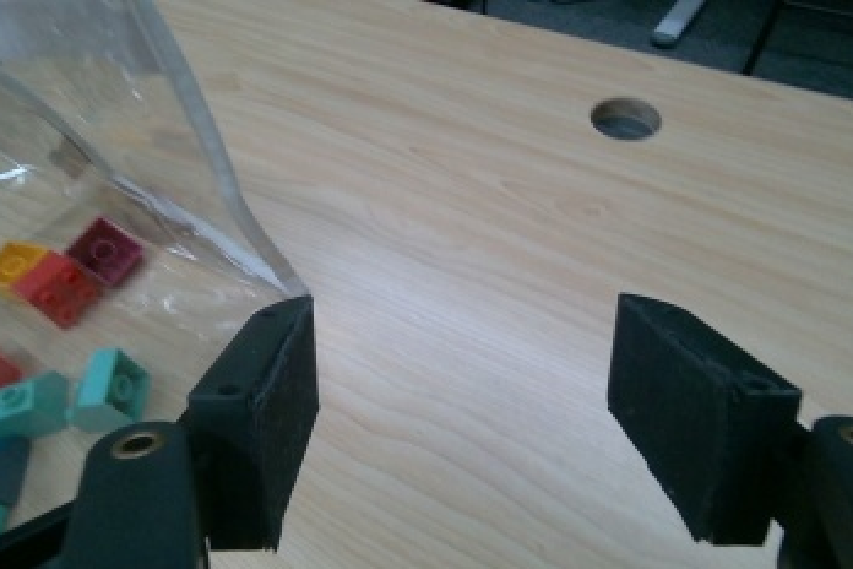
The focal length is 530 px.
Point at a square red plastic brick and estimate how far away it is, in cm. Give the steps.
Location: (106, 251)
Edges: (83, 233), (131, 271)
Apparent size = sqrt((131 - 83)**2 + (271 - 233)**2) = 61 px
Real size ~ 3.6 cm
Distance from the camera = focal length * real size / apparent size = 530 * 3.6 / 61 = 31.3 cm
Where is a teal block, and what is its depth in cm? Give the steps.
Location: (20, 410)
Edges: (9, 385), (26, 436)
Apparent size = sqrt((26 - 9)**2 + (436 - 385)**2) = 54 px
Real size ~ 2.8 cm
Distance from the camera = focal length * real size / apparent size = 530 * 2.8 / 54 = 27.5 cm
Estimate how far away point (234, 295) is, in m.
0.324
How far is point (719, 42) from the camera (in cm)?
148.5
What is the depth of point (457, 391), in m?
0.277
